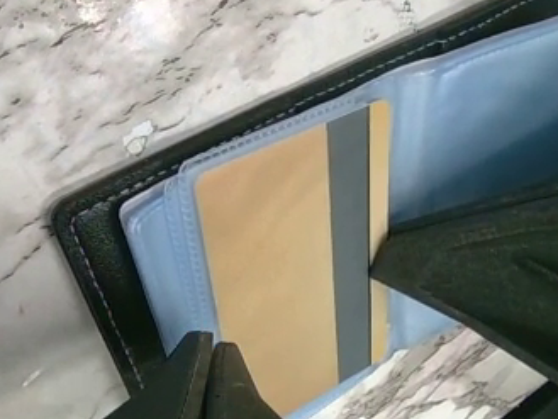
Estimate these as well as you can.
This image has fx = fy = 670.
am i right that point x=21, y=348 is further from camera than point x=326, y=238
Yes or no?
no
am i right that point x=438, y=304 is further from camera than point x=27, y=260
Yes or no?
yes
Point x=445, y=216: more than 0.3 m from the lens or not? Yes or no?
no
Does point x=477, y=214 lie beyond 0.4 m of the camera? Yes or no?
no
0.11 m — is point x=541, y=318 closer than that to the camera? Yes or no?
no
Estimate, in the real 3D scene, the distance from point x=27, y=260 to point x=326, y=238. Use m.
About 0.074 m.
